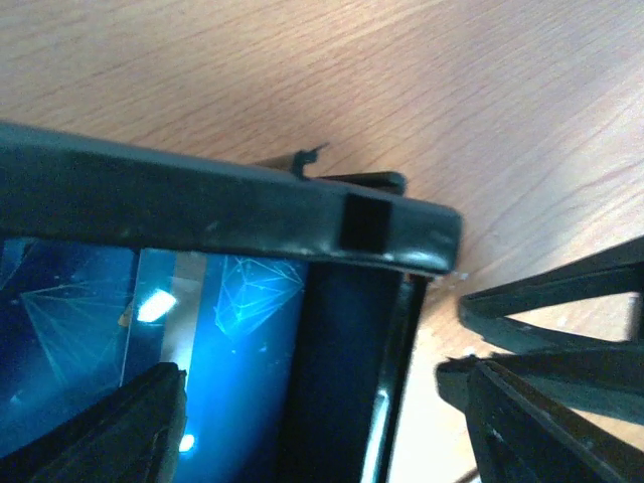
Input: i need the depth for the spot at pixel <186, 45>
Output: 4.2 in
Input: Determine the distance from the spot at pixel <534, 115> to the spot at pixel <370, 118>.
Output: 3.4 in
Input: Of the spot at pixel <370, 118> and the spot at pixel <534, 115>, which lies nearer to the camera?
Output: the spot at pixel <370, 118>
